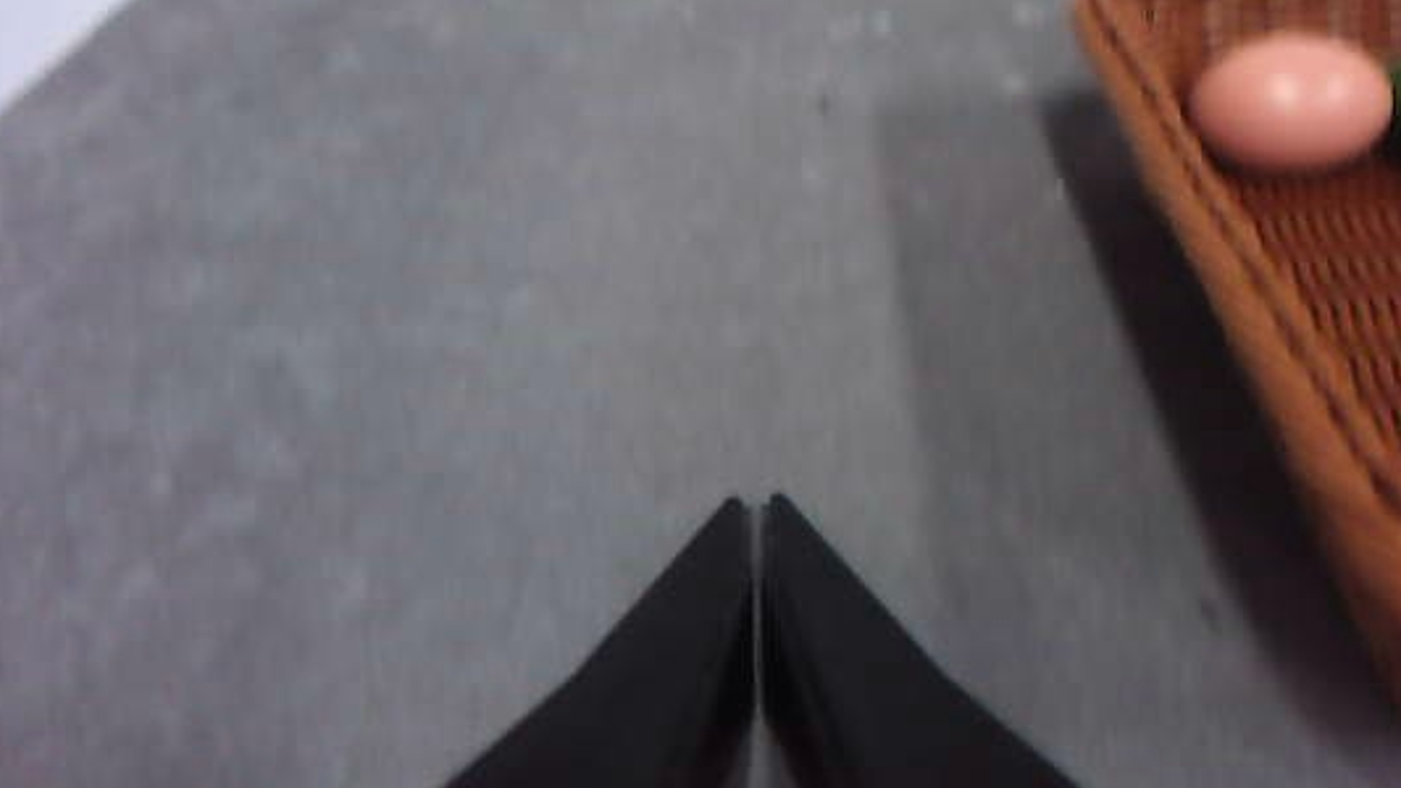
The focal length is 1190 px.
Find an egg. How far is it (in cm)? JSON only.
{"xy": [1297, 98], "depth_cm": 36.0}
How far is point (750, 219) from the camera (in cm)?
39.6
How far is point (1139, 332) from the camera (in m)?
0.335
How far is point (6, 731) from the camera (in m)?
0.245
